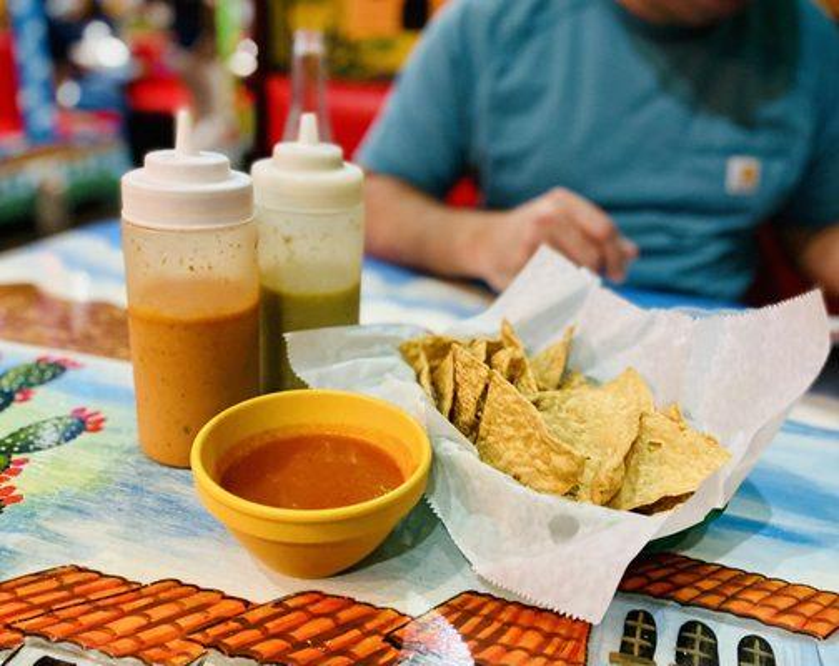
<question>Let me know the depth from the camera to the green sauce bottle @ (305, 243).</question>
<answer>719 millimetres</answer>
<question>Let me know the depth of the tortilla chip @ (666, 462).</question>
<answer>647 millimetres</answer>
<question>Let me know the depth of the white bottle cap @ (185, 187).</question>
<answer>640 millimetres</answer>
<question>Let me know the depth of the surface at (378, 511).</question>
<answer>585 millimetres</answer>
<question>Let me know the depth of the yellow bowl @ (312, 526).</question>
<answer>575 millimetres</answer>
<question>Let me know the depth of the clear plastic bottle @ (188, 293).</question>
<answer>672 millimetres</answer>
